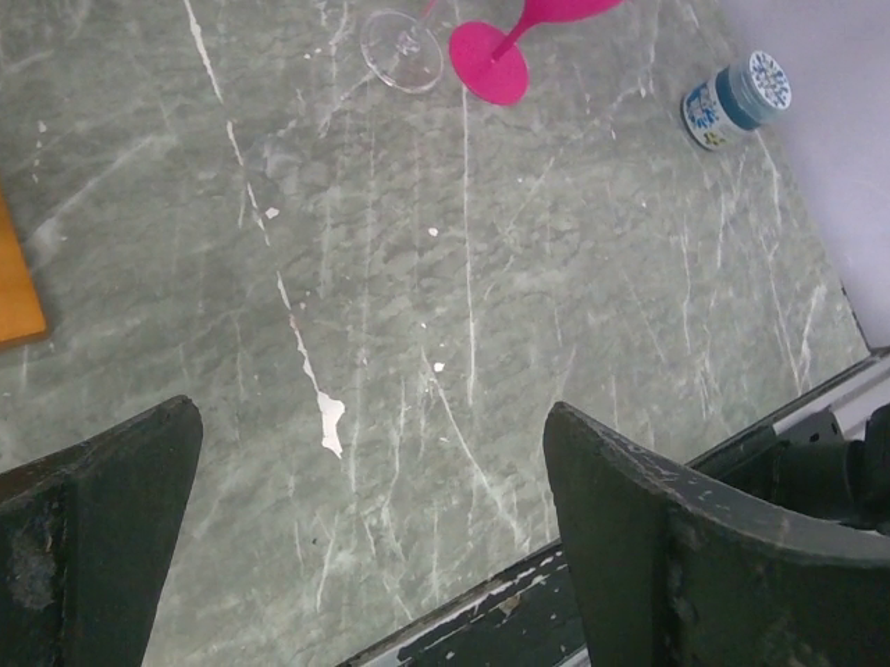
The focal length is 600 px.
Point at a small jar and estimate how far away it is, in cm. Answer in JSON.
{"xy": [737, 100], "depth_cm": 53.1}
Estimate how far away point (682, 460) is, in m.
0.465
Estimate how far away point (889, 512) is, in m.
0.400
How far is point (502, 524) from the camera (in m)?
0.381
